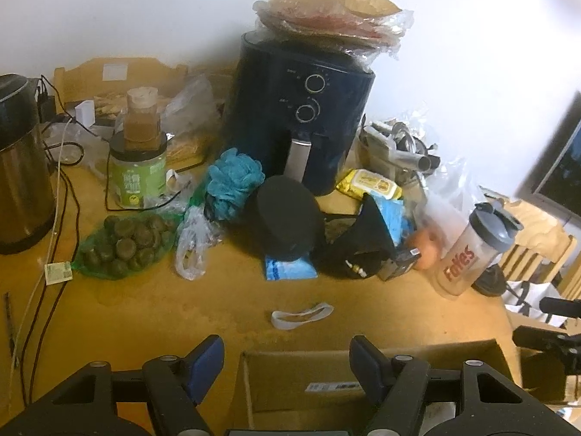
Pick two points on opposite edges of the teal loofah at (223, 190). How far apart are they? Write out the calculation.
Real size ≈ 11.6 cm
Endpoints: (205, 215), (249, 156)
Apparent size = √((249 - 205)² + (215 - 156)²) = 74 px
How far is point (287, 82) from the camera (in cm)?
42.3
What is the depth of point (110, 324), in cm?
35.3
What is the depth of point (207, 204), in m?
0.471
